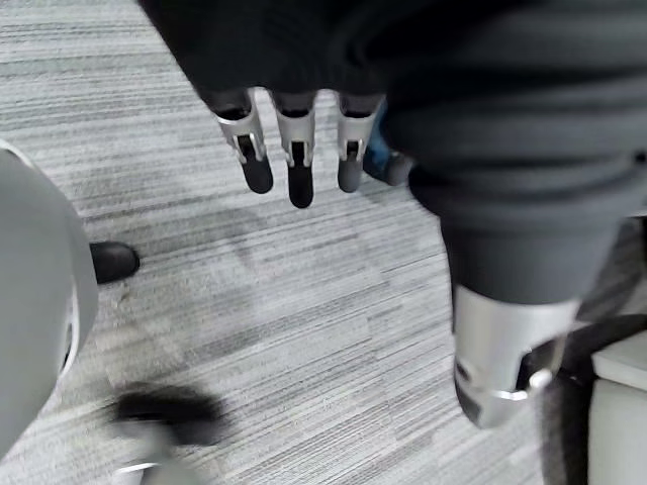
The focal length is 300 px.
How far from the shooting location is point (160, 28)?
68 millimetres

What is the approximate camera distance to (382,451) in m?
0.69

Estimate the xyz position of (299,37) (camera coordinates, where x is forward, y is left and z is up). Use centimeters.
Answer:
(6.1, 0.7, 4.2)

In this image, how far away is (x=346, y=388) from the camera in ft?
2.12

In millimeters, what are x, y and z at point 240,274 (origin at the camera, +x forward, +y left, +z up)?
(557, 169, -40)

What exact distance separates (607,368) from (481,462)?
1.281ft

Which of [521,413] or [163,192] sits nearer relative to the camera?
[163,192]

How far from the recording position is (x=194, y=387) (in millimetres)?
529

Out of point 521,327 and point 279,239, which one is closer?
point 521,327

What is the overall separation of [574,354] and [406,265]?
66.9cm

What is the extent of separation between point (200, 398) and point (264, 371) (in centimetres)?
11.4

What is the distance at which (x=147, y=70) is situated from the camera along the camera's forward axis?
494mm

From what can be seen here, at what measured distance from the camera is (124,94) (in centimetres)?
48.3

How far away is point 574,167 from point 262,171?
0.15 metres

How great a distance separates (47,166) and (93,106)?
0.368ft

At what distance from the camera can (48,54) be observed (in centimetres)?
44.6

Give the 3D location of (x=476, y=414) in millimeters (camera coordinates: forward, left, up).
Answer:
(83, -39, -44)

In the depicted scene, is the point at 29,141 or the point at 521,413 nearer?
the point at 29,141

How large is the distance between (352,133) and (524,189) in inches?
4.03

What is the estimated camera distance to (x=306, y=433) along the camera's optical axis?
61.4 cm

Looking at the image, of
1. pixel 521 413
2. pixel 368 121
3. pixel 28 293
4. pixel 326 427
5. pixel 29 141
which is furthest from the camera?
pixel 521 413

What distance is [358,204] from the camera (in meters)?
0.65

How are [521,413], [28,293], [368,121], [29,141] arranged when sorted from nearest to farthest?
[368,121]
[28,293]
[29,141]
[521,413]
